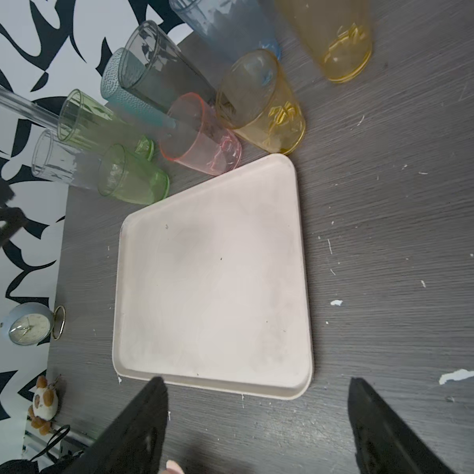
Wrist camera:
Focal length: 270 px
### how far left-right is the tray at pixel (211, 278) relative to the hand
(Unit: m)
0.078 m to the left

### In the direction the fingers point, how far is the tray at pixel (211, 278) ahead of the jaws (m)?
Around 0.254 m

